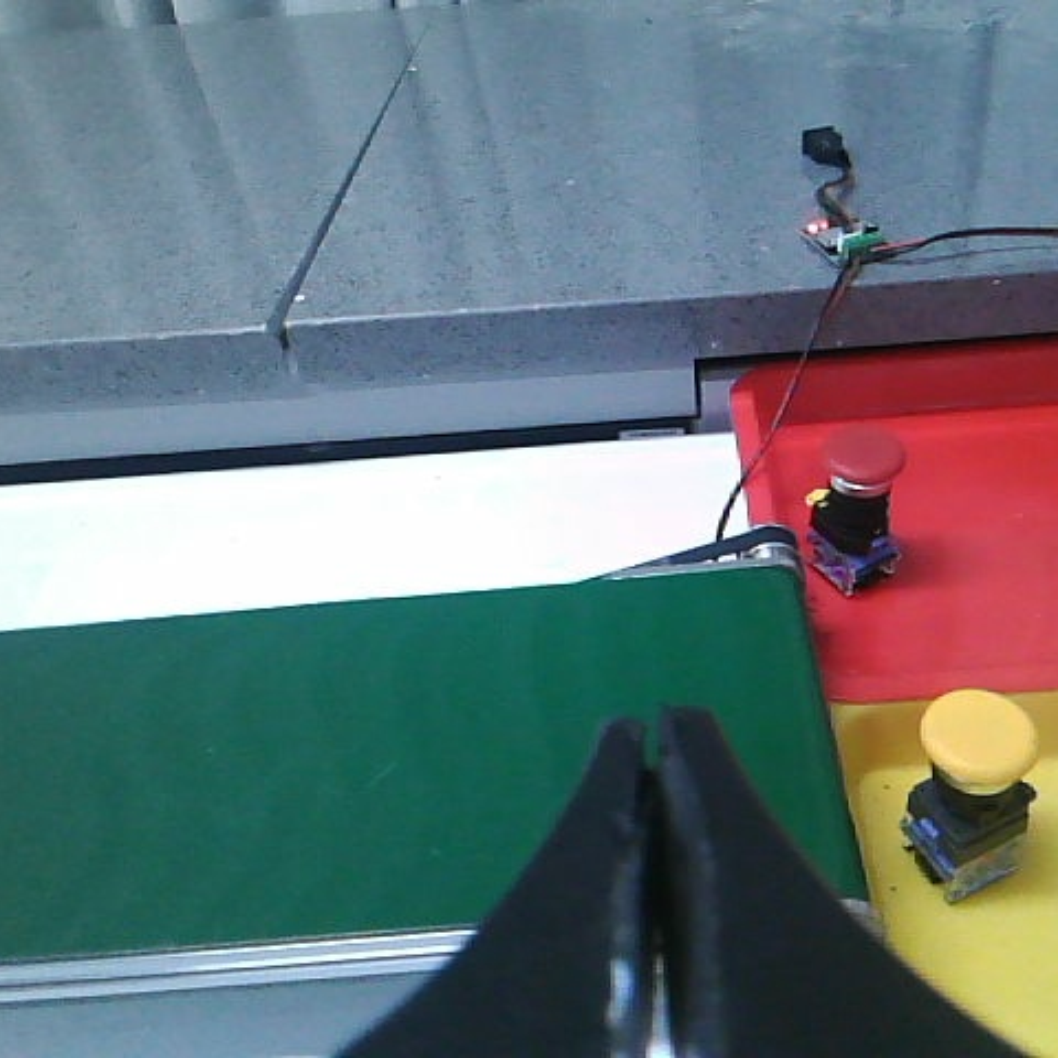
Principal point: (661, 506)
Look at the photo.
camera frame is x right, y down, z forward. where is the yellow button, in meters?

(0.105, 0.077, 0.357)

